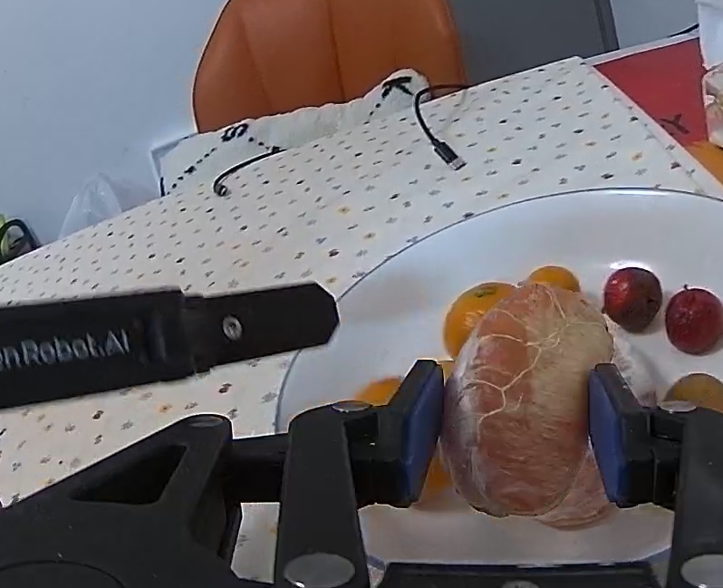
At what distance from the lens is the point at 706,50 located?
0.344 meters

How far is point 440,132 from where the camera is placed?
1.789ft

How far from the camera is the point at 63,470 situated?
13.21 inches

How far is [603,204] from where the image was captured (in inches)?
11.47

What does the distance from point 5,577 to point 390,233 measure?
381 mm

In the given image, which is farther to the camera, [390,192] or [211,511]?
[390,192]

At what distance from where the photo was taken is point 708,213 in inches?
10.00

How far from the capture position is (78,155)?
1.873m

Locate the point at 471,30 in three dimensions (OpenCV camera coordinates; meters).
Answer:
(0.285, -0.721, 1.740)

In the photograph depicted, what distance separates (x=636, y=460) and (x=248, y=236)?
0.439m

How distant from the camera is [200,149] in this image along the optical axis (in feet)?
3.401

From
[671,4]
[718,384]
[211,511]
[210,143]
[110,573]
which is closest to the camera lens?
[110,573]

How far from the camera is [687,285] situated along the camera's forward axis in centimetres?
25.6

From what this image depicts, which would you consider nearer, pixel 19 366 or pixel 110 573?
pixel 110 573

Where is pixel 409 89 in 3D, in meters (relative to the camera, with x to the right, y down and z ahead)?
(0.060, -0.278, 0.893)

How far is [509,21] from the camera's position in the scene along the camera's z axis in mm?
1728

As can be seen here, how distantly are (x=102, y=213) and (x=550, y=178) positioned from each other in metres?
1.553

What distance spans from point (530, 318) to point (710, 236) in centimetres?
16.0

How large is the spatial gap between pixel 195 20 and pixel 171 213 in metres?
1.298

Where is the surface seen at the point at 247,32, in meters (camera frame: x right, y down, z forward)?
(-0.202, -0.419, 1.048)

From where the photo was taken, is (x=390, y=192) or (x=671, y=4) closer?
(x=390, y=192)

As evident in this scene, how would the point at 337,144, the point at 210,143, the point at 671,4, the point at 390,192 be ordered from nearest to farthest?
1. the point at 390,192
2. the point at 337,144
3. the point at 210,143
4. the point at 671,4

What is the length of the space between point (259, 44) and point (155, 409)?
2.739 ft
